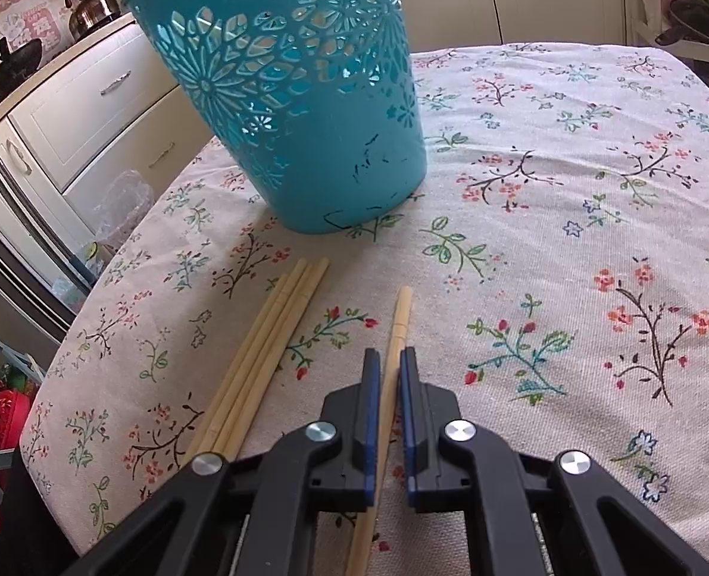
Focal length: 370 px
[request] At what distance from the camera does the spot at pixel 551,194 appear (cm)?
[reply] 15.6 centimeters
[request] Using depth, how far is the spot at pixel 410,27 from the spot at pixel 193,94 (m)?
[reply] 1.018 meters
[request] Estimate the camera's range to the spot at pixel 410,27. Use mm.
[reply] 866 millimeters
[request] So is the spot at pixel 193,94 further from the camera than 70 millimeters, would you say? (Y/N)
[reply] Y
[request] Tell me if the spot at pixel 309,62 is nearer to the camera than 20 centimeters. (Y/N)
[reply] Y
